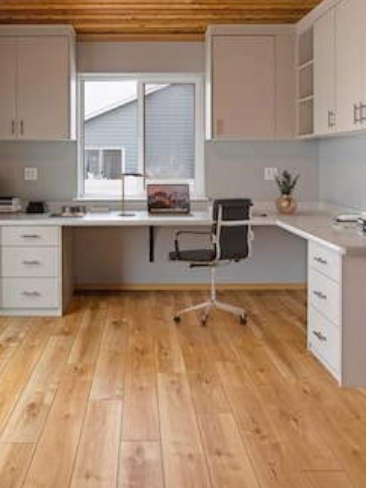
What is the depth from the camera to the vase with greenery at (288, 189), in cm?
462.3
